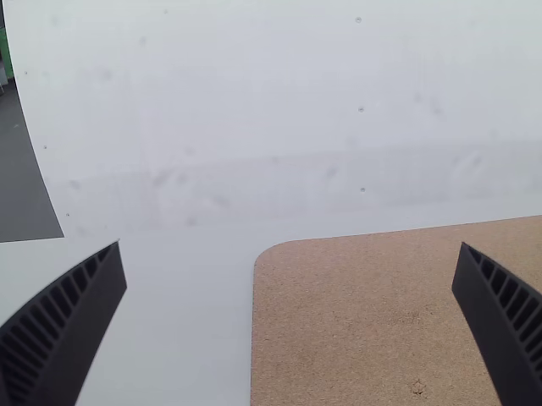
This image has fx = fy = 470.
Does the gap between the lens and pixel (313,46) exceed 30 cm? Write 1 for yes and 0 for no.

1

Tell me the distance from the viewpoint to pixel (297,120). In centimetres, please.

72.6

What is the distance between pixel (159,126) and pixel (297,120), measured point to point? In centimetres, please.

22.1

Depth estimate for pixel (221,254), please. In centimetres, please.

45.9

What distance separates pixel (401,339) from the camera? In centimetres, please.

34.6

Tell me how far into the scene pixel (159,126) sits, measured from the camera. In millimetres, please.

713

